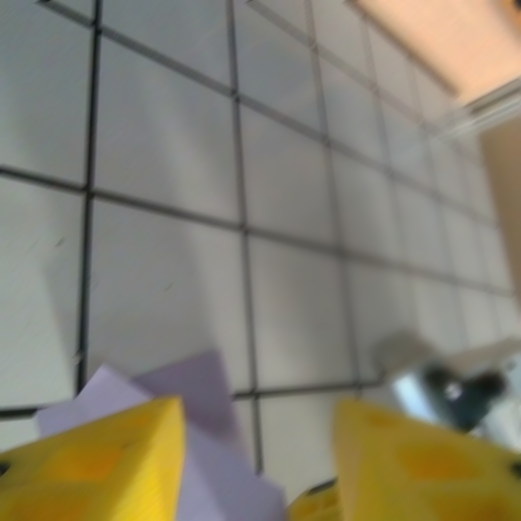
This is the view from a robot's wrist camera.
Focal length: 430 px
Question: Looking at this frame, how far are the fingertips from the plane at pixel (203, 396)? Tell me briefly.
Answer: From the end effector fingertips to the plane at pixel (203, 396) it is 5.3 inches.

